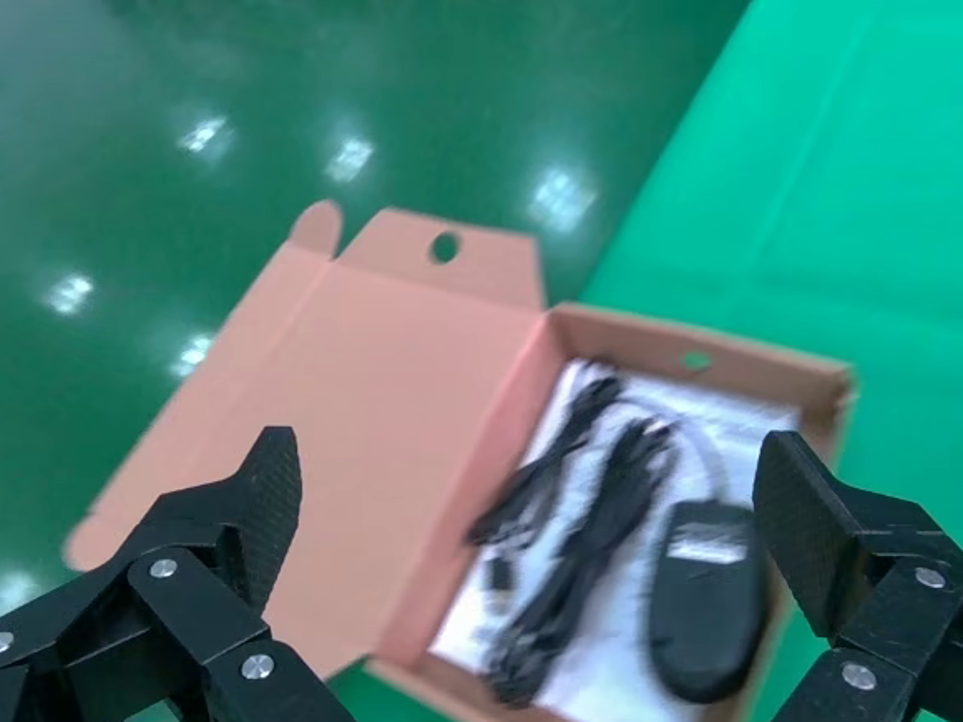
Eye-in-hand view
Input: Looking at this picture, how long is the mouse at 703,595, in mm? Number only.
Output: 100
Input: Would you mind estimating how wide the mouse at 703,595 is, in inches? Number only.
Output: 2.3
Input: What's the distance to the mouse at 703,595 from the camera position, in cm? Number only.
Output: 35.8
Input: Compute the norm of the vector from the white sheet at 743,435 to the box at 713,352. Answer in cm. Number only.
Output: 5.0
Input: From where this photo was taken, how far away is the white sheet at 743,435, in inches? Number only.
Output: 15.9
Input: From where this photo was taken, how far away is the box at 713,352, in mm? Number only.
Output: 402
